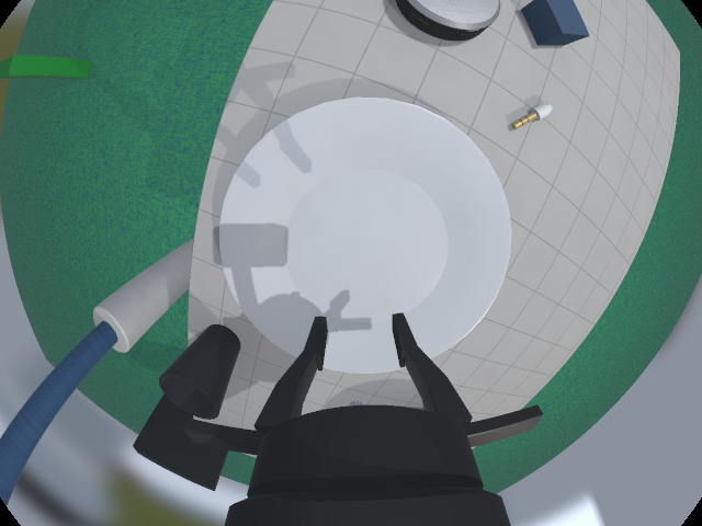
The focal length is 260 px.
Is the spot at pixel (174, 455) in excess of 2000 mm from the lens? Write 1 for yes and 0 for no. 0
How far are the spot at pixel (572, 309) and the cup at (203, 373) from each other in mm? roughly 437 mm
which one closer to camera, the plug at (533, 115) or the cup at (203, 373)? the plug
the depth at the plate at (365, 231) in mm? roughly 225 mm
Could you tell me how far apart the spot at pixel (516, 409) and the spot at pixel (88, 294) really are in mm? roughly 2771 mm
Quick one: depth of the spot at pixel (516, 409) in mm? roughly 342 mm
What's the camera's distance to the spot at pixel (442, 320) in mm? roughly 248 mm
